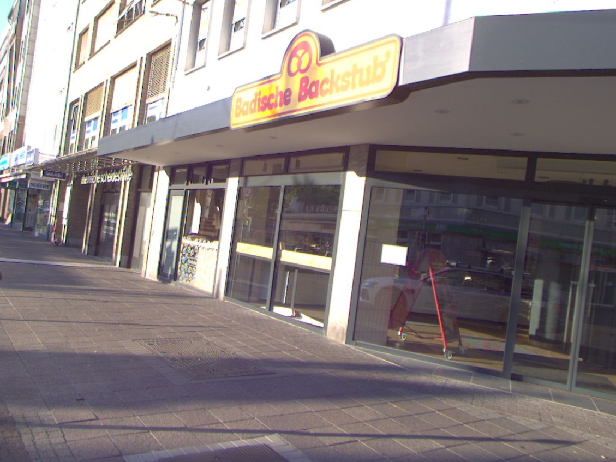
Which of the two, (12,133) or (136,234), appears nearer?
(136,234)

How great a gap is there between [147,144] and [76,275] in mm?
3733

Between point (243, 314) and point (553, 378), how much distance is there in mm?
4281

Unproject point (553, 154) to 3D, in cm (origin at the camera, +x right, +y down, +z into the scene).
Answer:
(287, -87, 678)

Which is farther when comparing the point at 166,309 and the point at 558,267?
the point at 558,267

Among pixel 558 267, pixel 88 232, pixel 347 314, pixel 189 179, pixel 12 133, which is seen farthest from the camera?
pixel 12 133

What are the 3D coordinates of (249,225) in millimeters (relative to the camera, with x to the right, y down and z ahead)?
(-1157, -109, 10402)

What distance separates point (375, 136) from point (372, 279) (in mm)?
1884

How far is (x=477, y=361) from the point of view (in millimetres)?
7259

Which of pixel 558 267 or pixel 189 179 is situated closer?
pixel 558 267

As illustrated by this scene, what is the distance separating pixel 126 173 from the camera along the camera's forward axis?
15783 mm

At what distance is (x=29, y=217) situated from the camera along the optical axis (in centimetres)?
3117

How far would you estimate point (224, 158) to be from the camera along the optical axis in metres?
10.9

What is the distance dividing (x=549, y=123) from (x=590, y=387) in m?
2.91

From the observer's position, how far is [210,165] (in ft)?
37.4

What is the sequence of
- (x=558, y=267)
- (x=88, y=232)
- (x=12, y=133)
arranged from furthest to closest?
(x=12, y=133), (x=88, y=232), (x=558, y=267)

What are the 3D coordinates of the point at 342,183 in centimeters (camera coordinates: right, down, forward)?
(48, -66, 780)

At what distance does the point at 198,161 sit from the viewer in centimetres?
1177

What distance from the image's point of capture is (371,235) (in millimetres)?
7578

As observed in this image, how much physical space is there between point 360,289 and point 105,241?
1396cm

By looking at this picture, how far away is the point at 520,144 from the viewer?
6783 millimetres

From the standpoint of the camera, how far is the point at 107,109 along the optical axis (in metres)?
18.7

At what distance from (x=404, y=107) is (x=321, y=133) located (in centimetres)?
193
